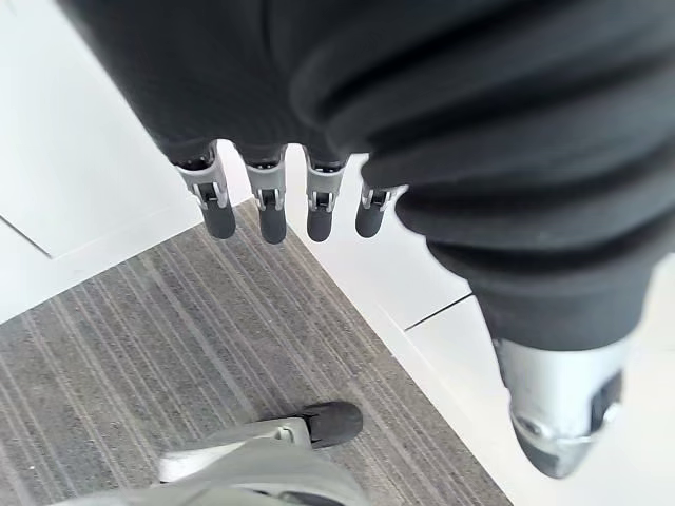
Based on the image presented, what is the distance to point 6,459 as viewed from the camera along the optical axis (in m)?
0.464

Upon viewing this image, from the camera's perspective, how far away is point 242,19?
0.160 ft

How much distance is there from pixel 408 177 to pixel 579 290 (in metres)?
0.035

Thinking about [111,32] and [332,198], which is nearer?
[111,32]

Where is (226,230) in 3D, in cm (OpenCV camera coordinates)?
(-5.9, -1.6, 15.9)

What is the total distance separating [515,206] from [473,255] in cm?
1.4

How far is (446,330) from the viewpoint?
1.571 feet

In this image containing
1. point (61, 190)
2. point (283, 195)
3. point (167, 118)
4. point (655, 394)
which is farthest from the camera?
point (61, 190)

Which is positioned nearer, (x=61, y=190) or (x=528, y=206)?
(x=528, y=206)

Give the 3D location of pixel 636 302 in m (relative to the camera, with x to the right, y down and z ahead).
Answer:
(0.050, 0.007, 0.055)

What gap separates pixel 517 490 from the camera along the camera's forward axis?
0.579 metres

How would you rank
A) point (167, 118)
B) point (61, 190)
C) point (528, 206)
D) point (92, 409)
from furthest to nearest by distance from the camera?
point (92, 409) > point (61, 190) > point (167, 118) > point (528, 206)

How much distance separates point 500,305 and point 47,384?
2.276 feet

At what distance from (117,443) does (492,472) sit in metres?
0.655

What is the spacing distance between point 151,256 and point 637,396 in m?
0.720

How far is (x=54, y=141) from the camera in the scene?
0.370 meters

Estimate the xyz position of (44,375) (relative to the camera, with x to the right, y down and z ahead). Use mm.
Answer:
(-479, 180, 508)

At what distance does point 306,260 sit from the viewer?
663 millimetres

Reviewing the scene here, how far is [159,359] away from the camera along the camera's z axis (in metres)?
0.549

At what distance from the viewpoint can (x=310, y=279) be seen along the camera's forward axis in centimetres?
65.2

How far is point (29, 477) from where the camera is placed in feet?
1.518

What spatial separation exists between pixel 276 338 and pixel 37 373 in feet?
1.226

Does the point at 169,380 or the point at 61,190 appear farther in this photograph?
the point at 169,380
